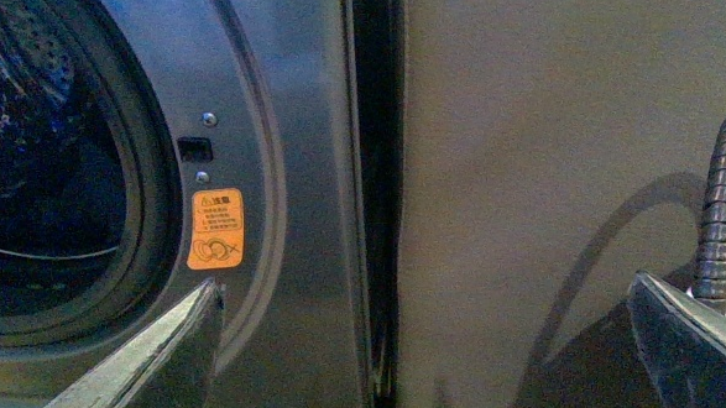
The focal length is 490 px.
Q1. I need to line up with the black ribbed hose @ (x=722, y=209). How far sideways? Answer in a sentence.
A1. The horizontal offset in the image from the tool tip to the black ribbed hose @ (x=722, y=209) is 11.3 cm right.

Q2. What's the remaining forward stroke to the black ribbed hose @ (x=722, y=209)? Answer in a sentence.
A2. The axial distance from the jaws to the black ribbed hose @ (x=722, y=209) is 6.5 cm.

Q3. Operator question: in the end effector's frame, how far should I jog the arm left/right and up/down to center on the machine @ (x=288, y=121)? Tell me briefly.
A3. Go 5.4 cm left and 3.7 cm down.

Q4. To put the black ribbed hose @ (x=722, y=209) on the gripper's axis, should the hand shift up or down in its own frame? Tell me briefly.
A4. Move down.

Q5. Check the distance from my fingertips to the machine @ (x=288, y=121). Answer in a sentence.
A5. From the fingertips, the distance to the machine @ (x=288, y=121) comes to 17.9 cm.

